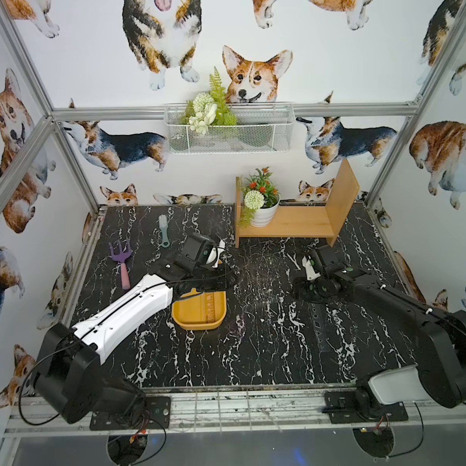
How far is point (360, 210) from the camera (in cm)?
123.3
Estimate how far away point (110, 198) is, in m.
1.249
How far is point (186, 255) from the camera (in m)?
0.637
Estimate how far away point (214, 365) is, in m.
0.831
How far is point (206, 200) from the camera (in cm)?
127.0
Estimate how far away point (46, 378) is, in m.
0.434
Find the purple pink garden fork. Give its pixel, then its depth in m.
(122, 254), 1.081 m
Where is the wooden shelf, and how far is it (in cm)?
(290, 221), 107.9 cm
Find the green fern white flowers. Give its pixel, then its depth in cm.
(206, 110), 80.3 cm
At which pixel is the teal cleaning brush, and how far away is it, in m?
(163, 220), 1.180 m
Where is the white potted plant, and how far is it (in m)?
(263, 216), 0.988 m
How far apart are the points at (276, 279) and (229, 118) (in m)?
0.550
